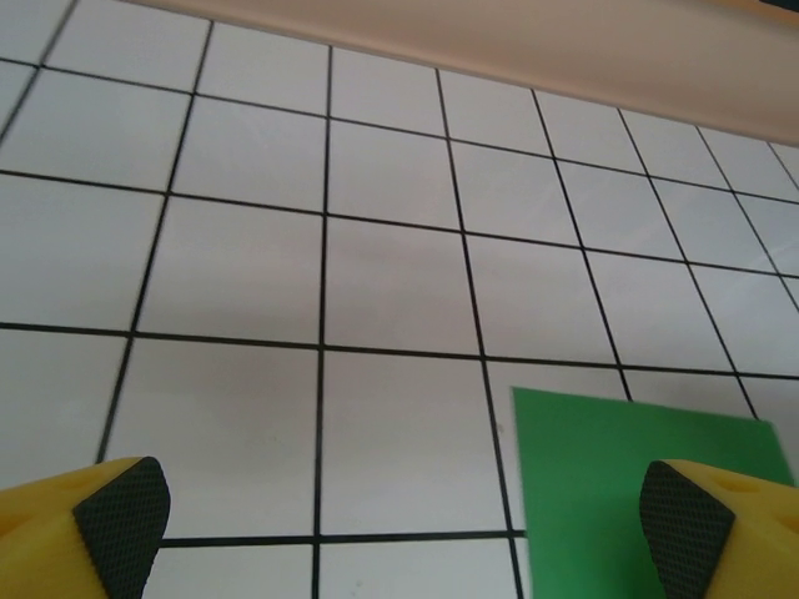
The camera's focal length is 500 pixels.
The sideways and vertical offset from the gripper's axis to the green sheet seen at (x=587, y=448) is 0.110 m to the right and 0.135 m down.
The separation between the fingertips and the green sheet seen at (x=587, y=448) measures 0.232 m.
